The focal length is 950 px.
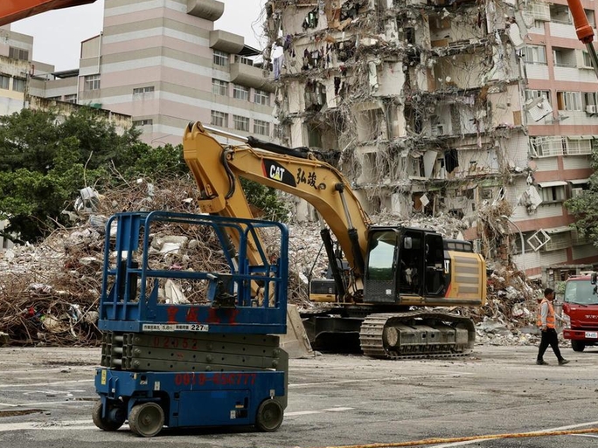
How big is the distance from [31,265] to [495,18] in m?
31.3

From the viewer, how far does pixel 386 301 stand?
20612 millimetres

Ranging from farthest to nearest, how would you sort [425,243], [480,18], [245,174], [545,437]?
1. [480,18]
2. [425,243]
3. [245,174]
4. [545,437]

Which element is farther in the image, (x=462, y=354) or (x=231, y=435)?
(x=462, y=354)

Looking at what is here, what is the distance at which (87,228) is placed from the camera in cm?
2817

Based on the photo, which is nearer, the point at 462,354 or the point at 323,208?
the point at 323,208

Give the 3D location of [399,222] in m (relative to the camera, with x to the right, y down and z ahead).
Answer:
(4.90, -0.09, 45.79)

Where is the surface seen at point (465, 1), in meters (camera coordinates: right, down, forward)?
(9.08, -12.17, 51.28)

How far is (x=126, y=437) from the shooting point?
27.3ft

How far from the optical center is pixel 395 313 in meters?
21.0

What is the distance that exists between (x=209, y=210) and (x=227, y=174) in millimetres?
699

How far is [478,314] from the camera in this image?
33.3 metres

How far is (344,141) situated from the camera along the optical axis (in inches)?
2082

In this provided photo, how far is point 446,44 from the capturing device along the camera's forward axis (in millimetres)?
52305

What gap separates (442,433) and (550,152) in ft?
146

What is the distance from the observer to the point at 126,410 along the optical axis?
877cm

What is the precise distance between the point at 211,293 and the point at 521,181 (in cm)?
4247

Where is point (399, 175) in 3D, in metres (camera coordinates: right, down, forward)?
(5.41, -2.65, 50.99)

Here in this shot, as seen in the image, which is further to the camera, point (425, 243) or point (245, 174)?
point (425, 243)

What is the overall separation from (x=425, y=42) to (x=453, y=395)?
41274 millimetres

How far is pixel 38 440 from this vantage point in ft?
25.9

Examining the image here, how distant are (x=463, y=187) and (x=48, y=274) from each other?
2979cm

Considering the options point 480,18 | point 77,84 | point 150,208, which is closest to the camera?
point 150,208
